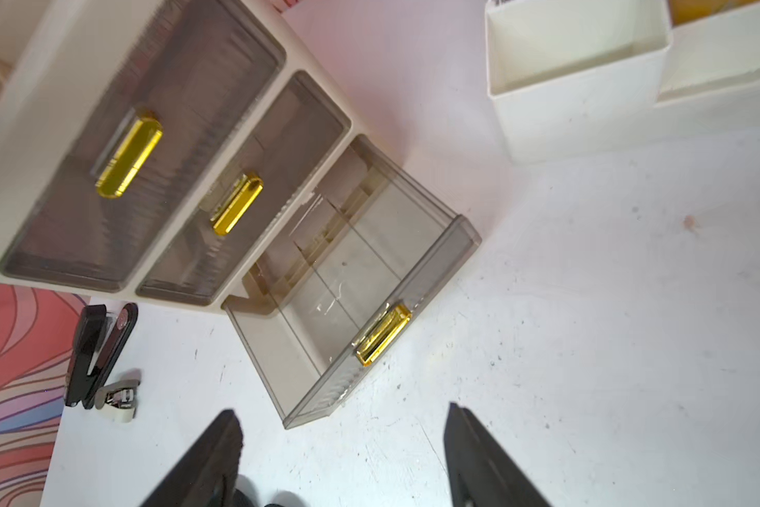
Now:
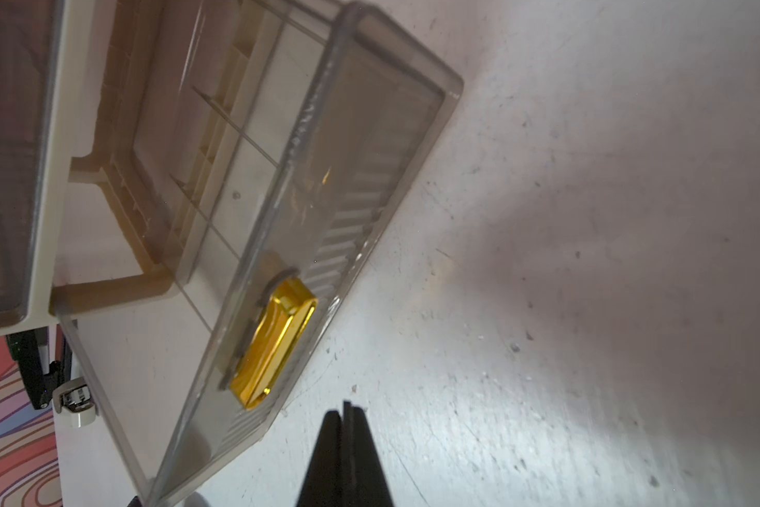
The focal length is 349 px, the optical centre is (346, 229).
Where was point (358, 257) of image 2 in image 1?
[416, 309]
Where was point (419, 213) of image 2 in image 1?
[452, 293]
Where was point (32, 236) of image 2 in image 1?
[250, 258]
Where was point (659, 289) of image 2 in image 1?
[553, 340]
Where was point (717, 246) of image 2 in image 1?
[573, 325]
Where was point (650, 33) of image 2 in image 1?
[554, 241]
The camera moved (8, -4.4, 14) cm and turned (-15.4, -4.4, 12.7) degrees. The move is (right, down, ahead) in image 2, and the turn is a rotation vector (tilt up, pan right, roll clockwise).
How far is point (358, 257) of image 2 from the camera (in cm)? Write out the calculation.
Match in image 1: (416, 309)
Lens distortion: small
Without the rotation = (416, 309) rotated by (15.4, 4.4, -12.7) degrees = (448, 195)
Disparity in x = 448 − 358 = 90 px
Pixels from centre = 448 − 346 = 102 px
Depth = (focal length × move right − pixels from centre × move ahead) / disparity = (349 × 8 − 102 × 14) / 90 = (2792 − 1428) / 90 = 1364 / 90 = 15.2 cm
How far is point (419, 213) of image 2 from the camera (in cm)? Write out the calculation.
Match in image 1: (452, 293)
Lens distortion: small
Without the rotation = (452, 293) rotated by (15.4, 4.4, -12.7) degrees = (483, 171)
Disparity in x = 483 − 419 = 64 px
Pixels from centre = 483 − 346 = 137 px
Depth = (focal length × move right − pixels from centre × move ahead) / disparity = (349 × 8 − 137 × 14) / 64 = (2792 − 1918) / 64 = 874 / 64 = 13.7 cm
